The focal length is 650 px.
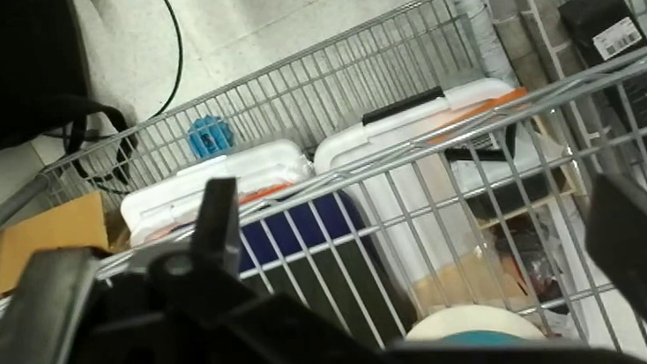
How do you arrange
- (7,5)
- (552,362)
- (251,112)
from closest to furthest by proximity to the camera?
(552,362)
(7,5)
(251,112)

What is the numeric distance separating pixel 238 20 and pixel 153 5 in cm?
15.8

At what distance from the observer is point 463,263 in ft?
3.022

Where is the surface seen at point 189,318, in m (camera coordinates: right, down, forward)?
(-0.021, 0.021, 0.103)

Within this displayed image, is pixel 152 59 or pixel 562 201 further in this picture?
pixel 152 59

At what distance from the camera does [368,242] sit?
90.0 cm

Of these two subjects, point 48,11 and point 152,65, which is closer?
point 48,11

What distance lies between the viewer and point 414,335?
0.486m

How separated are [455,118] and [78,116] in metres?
0.626

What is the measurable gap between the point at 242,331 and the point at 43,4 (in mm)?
1025

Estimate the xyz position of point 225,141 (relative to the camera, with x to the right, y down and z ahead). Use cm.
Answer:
(-17.9, -7.4, 116.3)

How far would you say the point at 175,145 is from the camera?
3.960 ft

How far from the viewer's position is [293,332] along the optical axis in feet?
0.298

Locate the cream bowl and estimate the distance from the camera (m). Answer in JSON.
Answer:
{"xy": [471, 323], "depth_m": 0.466}

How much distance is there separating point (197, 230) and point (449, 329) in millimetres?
369

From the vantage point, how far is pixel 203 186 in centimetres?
93.8

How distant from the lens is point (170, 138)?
3.945 feet

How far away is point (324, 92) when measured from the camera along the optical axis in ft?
3.622
